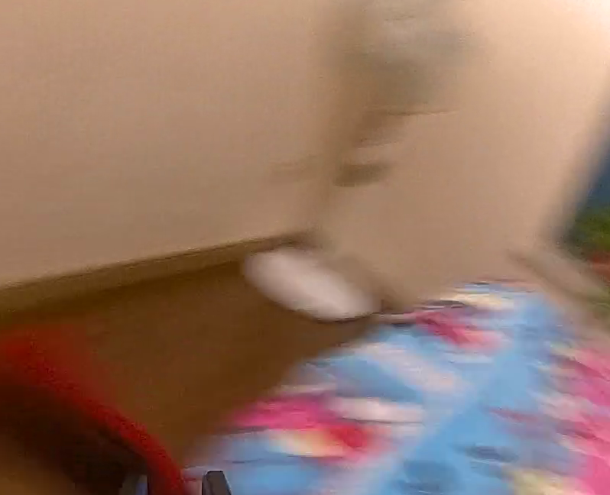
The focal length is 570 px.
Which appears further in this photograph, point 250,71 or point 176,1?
point 250,71

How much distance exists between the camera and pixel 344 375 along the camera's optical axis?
581mm

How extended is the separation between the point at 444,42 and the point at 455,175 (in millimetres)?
477

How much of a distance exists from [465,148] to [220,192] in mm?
818

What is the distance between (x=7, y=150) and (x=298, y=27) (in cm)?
87.5

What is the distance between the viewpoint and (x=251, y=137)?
1598 millimetres

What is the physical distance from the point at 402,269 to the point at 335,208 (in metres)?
0.311

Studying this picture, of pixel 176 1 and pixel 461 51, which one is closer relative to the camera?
pixel 176 1

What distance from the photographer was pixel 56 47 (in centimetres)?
97.1

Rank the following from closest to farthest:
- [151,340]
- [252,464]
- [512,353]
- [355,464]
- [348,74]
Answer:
[252,464]
[355,464]
[512,353]
[151,340]
[348,74]

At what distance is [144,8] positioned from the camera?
1.087 meters

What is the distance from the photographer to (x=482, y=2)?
68.11 inches

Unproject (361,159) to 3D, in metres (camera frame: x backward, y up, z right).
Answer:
(-1.839, 0.288, 0.188)

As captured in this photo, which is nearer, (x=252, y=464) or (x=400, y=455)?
(x=252, y=464)

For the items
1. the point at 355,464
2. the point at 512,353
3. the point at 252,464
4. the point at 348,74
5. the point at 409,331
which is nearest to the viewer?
the point at 252,464

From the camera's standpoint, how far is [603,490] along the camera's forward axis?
634 millimetres

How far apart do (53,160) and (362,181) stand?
102.7 centimetres

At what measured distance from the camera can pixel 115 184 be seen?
50.42 inches

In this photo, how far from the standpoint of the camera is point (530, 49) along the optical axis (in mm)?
1688

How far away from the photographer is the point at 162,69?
1222 mm

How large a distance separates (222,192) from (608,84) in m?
1.284

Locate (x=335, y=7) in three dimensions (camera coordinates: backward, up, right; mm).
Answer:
(-1584, 711, 117)

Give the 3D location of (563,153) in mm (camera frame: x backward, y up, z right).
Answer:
(-1694, 324, 844)
